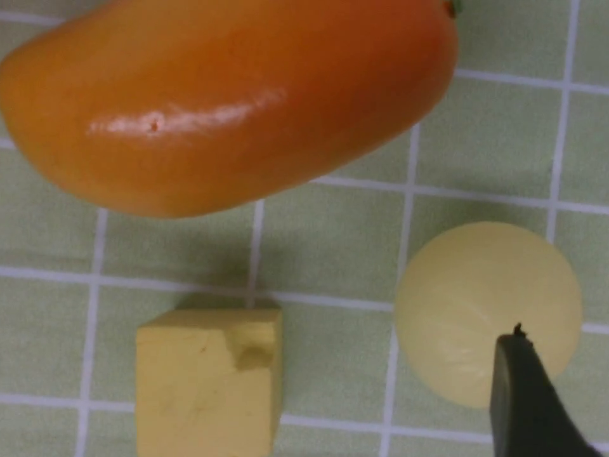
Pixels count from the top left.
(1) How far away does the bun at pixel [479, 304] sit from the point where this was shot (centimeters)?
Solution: 15.1 centimeters
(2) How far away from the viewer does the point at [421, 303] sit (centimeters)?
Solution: 15.7 centimeters
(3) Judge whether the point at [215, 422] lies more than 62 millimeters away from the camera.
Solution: yes
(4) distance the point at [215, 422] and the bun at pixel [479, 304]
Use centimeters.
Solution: 7.7 centimeters
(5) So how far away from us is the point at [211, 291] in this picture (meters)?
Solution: 0.190 meters
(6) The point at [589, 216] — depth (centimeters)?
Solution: 18.5 centimeters
